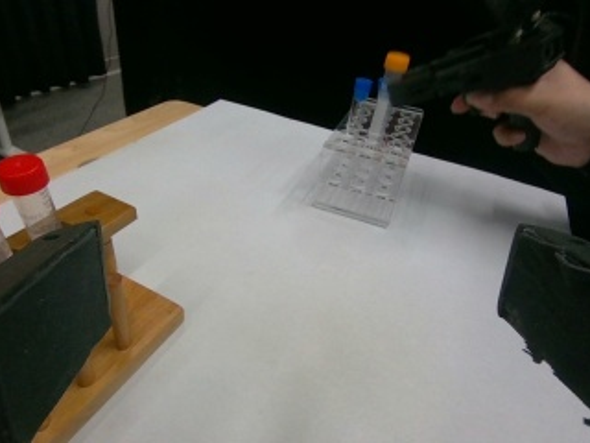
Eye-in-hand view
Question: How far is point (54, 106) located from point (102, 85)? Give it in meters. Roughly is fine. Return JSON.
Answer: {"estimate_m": 0.39}

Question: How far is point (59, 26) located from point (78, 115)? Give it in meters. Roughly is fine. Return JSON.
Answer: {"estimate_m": 0.52}

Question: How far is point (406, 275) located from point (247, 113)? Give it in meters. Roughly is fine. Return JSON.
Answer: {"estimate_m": 0.38}

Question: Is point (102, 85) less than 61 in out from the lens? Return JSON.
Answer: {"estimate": false}

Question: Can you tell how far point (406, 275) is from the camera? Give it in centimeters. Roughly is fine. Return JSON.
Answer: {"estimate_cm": 35}

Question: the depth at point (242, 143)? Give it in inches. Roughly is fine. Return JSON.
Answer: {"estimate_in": 21}

